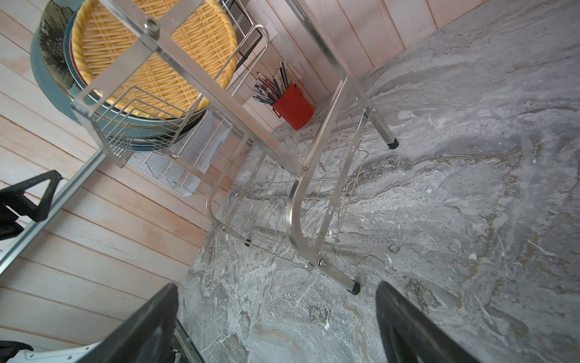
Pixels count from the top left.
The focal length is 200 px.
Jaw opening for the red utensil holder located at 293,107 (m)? Around 0.114 m, I'd say.
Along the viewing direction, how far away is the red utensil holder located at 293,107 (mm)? 626 mm or so.
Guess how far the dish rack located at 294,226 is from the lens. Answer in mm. Approximately 214 mm.
